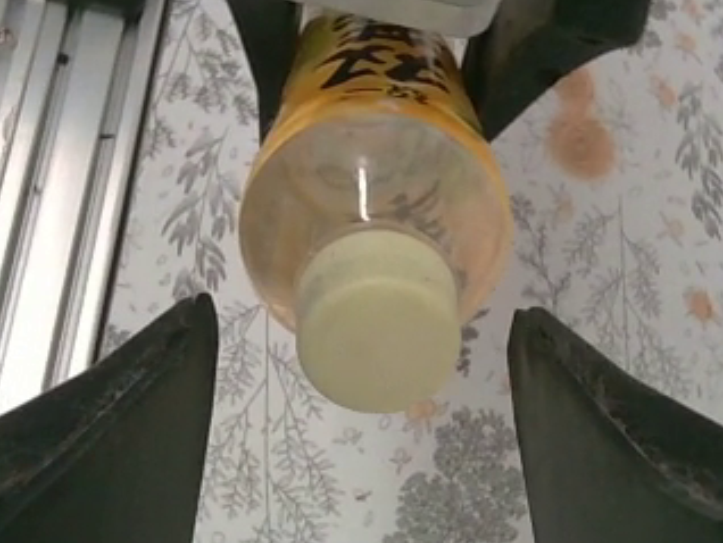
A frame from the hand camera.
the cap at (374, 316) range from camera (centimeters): 16
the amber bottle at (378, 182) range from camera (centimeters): 18
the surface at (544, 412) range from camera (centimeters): 12
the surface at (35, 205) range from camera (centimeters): 45
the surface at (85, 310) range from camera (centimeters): 44
